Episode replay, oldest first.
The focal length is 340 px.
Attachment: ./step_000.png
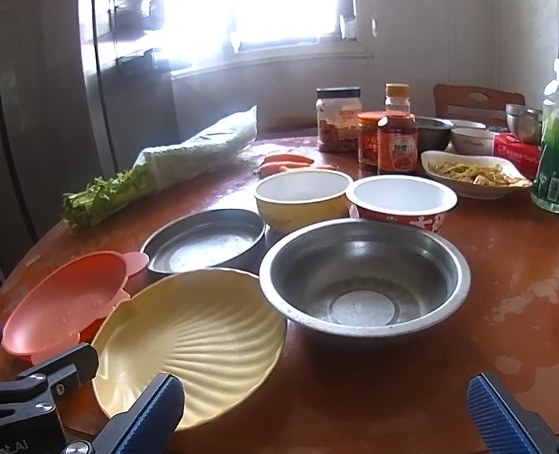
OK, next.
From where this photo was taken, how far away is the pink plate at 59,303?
11.9 in
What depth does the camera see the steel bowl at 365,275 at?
11.1 in
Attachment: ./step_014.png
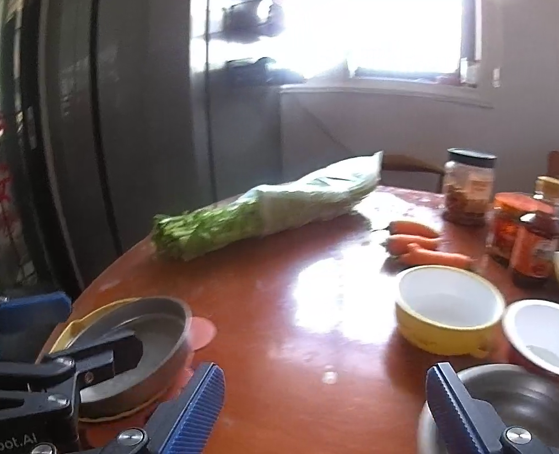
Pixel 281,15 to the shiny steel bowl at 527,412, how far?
53.6 in
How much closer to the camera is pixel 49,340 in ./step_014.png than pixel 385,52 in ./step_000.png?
40.0 in
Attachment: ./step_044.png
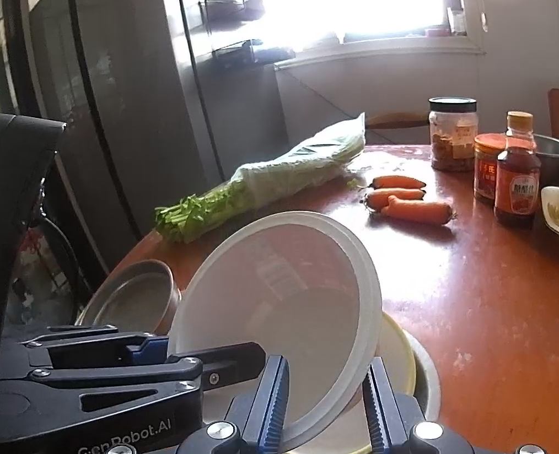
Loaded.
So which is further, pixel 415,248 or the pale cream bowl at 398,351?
pixel 415,248
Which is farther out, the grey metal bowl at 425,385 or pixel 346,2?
pixel 346,2
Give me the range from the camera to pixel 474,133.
21.8 in
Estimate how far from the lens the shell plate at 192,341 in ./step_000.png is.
9.2 in
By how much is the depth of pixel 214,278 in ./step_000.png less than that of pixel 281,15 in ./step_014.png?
33.5 in
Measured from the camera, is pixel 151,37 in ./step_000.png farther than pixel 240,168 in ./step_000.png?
yes
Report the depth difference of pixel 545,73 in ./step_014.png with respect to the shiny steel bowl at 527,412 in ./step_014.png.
32.5 in
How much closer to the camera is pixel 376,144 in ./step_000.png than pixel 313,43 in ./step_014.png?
35.5 in
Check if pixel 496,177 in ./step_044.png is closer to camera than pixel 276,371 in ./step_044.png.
no
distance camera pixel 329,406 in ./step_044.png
3.7 in
